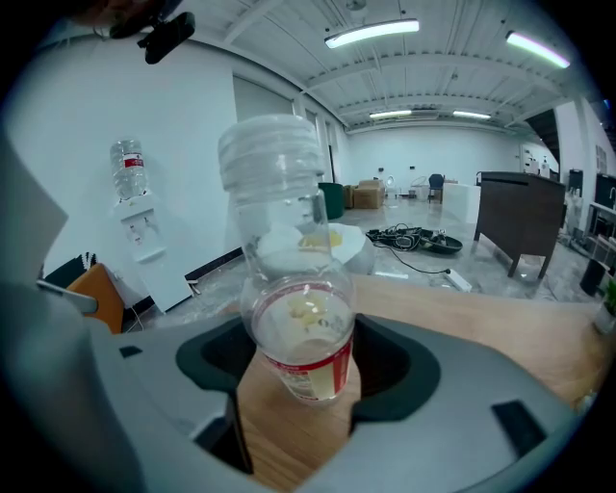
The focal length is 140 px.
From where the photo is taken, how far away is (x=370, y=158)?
4472mm

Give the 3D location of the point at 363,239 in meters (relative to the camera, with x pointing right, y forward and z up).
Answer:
(0.412, 0.998, 0.025)

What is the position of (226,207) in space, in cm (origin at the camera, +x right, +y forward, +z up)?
(-85.2, 142.9, 38.1)

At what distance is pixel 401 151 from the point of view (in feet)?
12.60

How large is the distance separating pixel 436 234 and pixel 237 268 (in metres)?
1.89

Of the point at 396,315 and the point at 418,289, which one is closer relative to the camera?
the point at 396,315

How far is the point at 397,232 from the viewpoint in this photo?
138.2cm

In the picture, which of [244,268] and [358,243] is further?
[244,268]

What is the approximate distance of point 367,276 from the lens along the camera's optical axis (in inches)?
10.47

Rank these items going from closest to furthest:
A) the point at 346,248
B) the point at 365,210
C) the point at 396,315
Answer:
the point at 396,315 → the point at 346,248 → the point at 365,210

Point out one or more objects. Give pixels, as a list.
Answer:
- plastic bottle (299, 332)

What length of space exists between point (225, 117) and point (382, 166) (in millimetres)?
4929

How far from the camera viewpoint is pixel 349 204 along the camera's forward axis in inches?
132.25

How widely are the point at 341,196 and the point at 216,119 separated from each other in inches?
84.53

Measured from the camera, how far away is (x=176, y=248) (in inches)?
41.09

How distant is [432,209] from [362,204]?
1630 mm

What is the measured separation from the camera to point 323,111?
3118 mm

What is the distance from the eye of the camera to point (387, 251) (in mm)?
1223
